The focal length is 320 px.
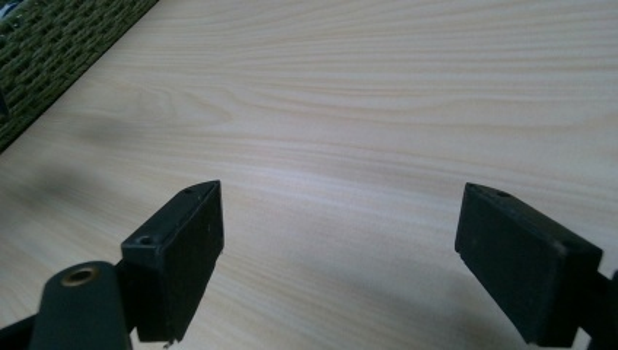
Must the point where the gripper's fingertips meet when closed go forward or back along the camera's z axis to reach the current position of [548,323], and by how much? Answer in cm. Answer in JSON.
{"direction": "back", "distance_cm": 5.1}

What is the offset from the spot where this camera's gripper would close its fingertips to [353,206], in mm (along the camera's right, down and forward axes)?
(12, 8, 36)

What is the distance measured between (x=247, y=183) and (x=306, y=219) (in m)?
0.046

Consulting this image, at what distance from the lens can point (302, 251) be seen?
145 mm

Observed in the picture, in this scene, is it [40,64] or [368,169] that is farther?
[40,64]

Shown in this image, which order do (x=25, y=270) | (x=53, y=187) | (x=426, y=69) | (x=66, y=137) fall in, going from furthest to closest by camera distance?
(x=66, y=137) > (x=53, y=187) > (x=25, y=270) > (x=426, y=69)

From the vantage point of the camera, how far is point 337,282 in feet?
0.431

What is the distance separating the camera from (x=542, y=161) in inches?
5.13

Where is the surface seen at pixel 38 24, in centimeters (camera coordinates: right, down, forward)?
(-26.7, -14.9, 31.2)

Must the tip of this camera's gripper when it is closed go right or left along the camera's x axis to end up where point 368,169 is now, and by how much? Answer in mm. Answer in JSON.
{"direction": "right", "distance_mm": 21}

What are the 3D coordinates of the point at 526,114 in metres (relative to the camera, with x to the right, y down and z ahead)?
(0.100, -0.028, 0.144)

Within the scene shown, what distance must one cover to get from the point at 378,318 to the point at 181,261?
0.277 ft

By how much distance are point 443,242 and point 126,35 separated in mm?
416

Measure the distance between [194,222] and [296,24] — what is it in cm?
23.3

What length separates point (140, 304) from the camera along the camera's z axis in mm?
59

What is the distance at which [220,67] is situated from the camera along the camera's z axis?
0.853ft

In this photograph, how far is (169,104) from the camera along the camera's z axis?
25.5 cm

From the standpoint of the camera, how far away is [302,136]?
7.29 inches

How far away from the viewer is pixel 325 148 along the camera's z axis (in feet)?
0.573

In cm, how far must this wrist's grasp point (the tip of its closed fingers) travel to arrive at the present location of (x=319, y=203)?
4.4

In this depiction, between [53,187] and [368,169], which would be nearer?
[368,169]

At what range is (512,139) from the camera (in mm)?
140

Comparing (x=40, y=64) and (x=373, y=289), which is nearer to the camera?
(x=373, y=289)

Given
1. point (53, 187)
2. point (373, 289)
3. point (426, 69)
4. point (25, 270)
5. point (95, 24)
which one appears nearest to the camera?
point (373, 289)

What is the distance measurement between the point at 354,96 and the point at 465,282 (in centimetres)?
11.7

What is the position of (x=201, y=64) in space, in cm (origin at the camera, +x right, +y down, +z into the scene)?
(-9.2, -9.5, 27.4)

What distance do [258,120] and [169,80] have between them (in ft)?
0.402
